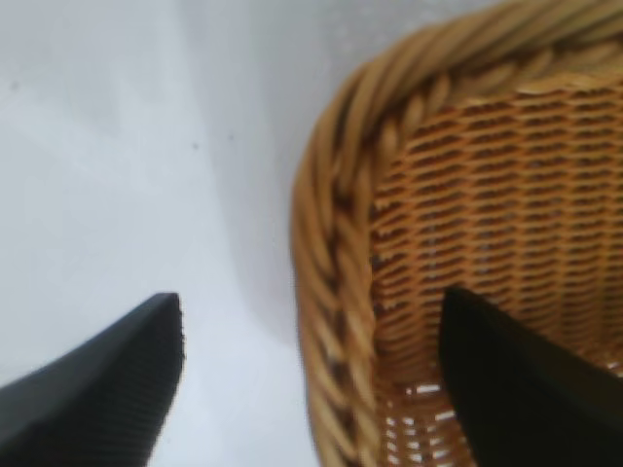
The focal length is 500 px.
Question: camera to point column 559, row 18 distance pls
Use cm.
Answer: Approximately 18.4 centimetres.

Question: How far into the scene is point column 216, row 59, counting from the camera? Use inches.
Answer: Approximately 6.5 inches.

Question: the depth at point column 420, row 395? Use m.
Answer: Approximately 0.225 metres.

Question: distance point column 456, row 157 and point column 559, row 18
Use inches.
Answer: Approximately 2.4 inches.

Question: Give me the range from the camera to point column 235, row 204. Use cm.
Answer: Approximately 18.1 centimetres.

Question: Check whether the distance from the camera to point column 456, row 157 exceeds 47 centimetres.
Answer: Nope.

